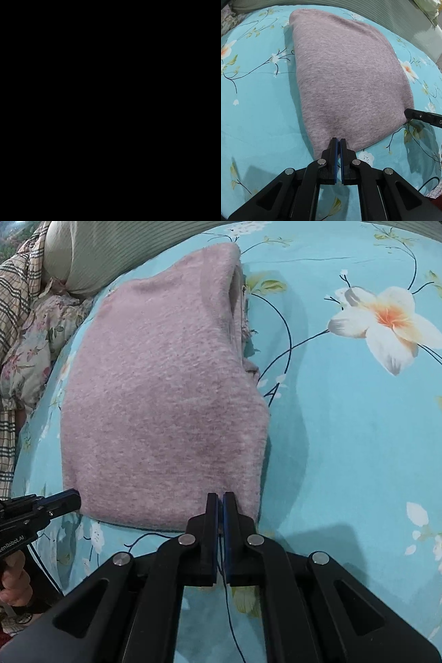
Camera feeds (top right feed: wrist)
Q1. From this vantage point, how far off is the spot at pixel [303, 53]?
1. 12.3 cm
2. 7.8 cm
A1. 1

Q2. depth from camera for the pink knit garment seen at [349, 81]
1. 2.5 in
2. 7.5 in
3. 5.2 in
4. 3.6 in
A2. 3

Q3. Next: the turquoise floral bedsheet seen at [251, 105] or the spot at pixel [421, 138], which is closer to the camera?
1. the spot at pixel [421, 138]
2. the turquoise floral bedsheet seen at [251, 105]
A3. 2

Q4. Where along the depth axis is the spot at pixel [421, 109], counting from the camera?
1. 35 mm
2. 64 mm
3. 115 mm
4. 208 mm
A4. 4

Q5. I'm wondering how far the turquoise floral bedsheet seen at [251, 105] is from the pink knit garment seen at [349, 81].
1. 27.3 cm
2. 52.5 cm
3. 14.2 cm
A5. 3

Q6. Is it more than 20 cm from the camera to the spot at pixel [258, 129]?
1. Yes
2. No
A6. 2

